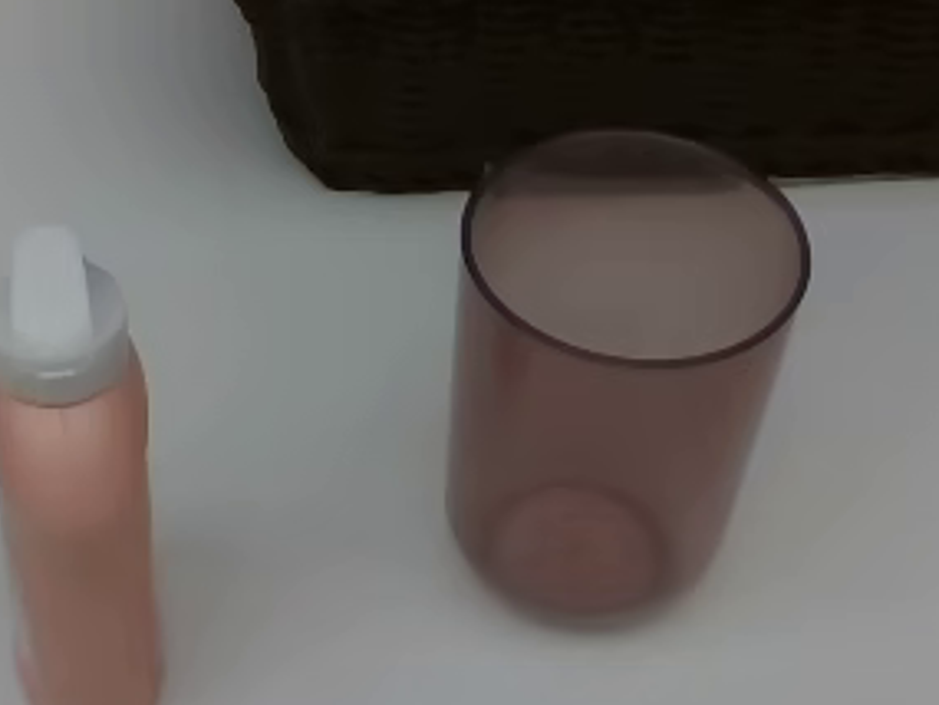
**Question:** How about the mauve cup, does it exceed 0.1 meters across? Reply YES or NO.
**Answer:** NO

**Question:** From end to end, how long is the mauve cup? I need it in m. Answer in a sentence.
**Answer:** The real-world length of the mauve cup comes to approximately 0.107 meters.

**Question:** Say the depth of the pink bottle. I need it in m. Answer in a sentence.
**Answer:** The distance from the camera to the pink bottle is 0.373 meters.

